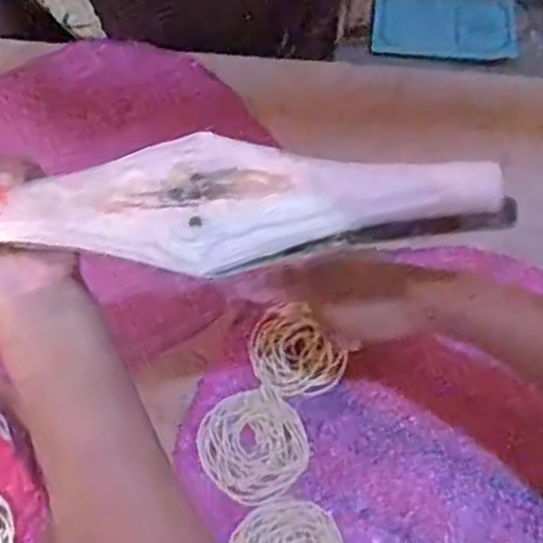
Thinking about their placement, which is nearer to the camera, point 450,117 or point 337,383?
point 337,383

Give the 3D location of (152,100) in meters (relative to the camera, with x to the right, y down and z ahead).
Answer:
(-0.111, -0.160, 0.673)

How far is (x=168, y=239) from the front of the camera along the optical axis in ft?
1.167

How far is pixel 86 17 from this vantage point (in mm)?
695

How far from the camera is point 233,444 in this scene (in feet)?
1.699

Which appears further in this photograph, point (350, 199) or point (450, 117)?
point (450, 117)

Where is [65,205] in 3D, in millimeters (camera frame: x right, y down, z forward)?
(-104, -33, 363)

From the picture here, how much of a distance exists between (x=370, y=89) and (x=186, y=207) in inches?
14.82

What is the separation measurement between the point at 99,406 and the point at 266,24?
0.445 metres

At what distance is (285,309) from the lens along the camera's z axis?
1.842 ft

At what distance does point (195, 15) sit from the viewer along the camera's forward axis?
27.42 inches

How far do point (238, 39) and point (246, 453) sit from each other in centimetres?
40.9

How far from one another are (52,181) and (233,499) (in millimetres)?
259

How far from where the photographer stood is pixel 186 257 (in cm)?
35.6

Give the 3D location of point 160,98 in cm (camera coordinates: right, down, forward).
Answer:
(-10.3, -16.2, 67.5)

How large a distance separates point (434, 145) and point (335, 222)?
0.315 metres

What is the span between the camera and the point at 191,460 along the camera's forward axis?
0.512 m

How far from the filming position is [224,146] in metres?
0.360

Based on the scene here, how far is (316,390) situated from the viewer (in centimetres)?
53.6

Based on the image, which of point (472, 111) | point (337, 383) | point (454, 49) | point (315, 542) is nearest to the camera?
point (315, 542)

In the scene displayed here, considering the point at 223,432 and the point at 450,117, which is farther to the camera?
the point at 450,117

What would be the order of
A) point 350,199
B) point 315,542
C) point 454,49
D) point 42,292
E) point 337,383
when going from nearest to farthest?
point 350,199 < point 42,292 < point 315,542 < point 337,383 < point 454,49

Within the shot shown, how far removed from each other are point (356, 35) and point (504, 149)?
10.55 inches
